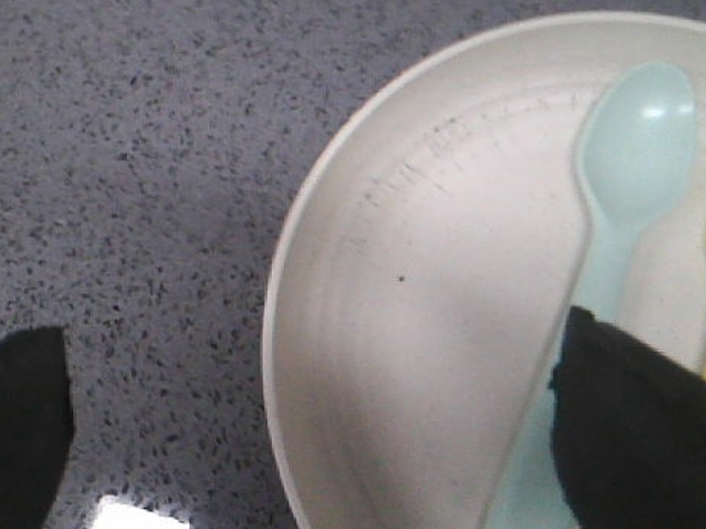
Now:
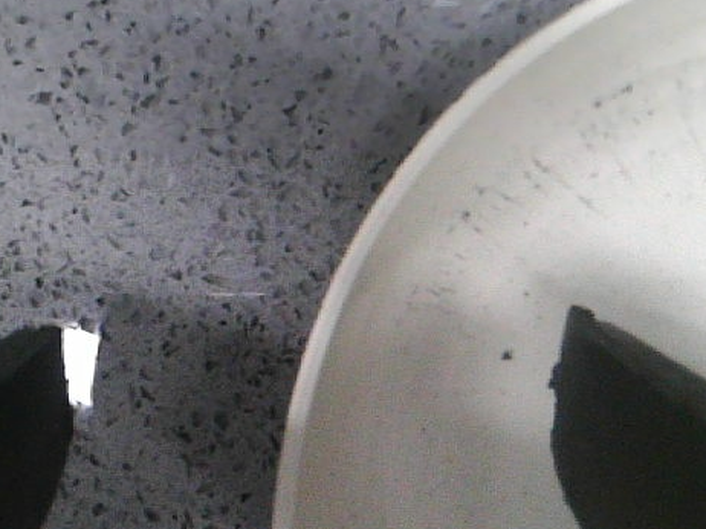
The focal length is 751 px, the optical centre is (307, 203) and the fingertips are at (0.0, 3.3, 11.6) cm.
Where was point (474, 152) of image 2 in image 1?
[365, 157]
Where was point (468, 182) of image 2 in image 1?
[365, 176]
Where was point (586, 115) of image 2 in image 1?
[430, 136]
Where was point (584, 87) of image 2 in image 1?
[425, 119]
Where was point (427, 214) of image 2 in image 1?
[342, 193]
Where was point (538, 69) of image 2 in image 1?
[392, 106]
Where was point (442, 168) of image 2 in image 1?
[345, 166]
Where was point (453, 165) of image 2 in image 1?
[352, 165]
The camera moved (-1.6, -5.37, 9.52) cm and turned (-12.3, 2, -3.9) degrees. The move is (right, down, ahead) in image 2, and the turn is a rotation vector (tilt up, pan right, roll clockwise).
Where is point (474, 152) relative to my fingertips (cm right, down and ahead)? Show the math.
In image 1: (365, 157)
Lens distortion: small
With the camera's turn undone = (365, 157) rotated by (12.3, -2, 3.9) degrees = (349, -6)
Disparity in y = -6 - 152 = -158 px
Pixels from centre = -6 - 203 = -209 px
Depth = (focal length * move down - pixels from centre * move ahead) / disparity = (751 * (-5.37) - (-209) * 9.52) / (-158) = (-4032.87 - (-1989.68)) / (-158) = -2043.19 / (-158) = 12.9 cm
Right of the camera = (x - centre x) * depth / focal length = (474 - 307) * 12.9 / 751 = 2.9 cm
Down from the camera = (y - centre y) * depth / focal length = (152 - 203) * 12.9 / 751 = -0.9 cm
Offset = (right, down, depth) - fingertips = (2.9, -0.9, 12.9) - (0.0, 3.3, 11.6) = (2.9, -4.2, 1.3) cm
If I closed now, would that point be between the fingertips? no
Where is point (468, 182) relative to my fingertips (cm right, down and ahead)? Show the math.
In image 1: (365, 176)
Lens distortion: small
With the camera's turn undone = (365, 176) rotated by (12.3, -2, 3.9) degrees = (347, 14)
Disparity in y = 14 - 182 = -168 px
Pixels from centre = 14 - 203 = -189 px
Depth = (focal length * move down - pixels from centre * move ahead) / disparity = (751 * (-5.37) - (-189) * 9.52) / (-168) = (-4032.87 - (-1799.28)) / (-168) = -2233.59 / (-168) = 13.3 cm
Right of the camera = (x - centre x) * depth / focal length = (468 - 307) * 13.3 / 751 = 2.9 cm
Down from the camera = (y - centre y) * depth / focal length = (182 - 203) * 13.3 / 751 = -0.4 cm
Offset = (right, down, depth) - fingertips = (2.9, -0.4, 13.3) - (0.0, 3.3, 11.6) = (2.9, -3.7, 1.7) cm
If I closed now, would that point be between the fingertips? no
